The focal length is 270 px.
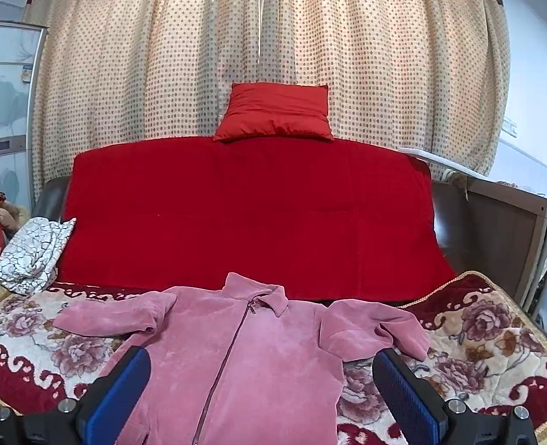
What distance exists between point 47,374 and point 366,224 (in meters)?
0.937

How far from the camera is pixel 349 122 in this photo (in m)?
1.108

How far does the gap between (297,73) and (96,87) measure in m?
0.994

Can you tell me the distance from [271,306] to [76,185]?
971 millimetres

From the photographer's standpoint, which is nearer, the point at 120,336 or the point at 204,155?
the point at 120,336

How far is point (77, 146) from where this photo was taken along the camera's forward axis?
1.097m

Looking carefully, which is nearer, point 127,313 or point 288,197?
point 127,313

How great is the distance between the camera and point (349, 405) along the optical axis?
35.2cm

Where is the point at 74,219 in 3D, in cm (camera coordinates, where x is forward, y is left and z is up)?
(86.7, 79.6, 4.8)

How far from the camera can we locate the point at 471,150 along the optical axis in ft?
3.689

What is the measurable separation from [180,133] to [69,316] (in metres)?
0.909

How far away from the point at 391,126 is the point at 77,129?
153.4cm

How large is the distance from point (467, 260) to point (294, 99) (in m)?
0.911

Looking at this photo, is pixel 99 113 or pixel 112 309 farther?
pixel 99 113

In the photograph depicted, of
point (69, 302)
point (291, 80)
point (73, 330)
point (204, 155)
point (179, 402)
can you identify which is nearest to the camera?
point (179, 402)

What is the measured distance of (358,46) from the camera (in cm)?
100.3

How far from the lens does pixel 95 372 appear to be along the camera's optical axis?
360 millimetres

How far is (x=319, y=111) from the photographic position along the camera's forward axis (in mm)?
1019

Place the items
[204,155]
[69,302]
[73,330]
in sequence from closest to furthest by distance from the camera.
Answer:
[73,330]
[69,302]
[204,155]

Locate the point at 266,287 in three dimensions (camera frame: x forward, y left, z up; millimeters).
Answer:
(691, 17, -171)

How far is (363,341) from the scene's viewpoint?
45.0 centimetres

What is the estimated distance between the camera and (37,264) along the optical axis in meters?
0.651

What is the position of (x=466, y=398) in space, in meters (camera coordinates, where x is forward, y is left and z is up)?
(0.331, -0.385, -0.312)
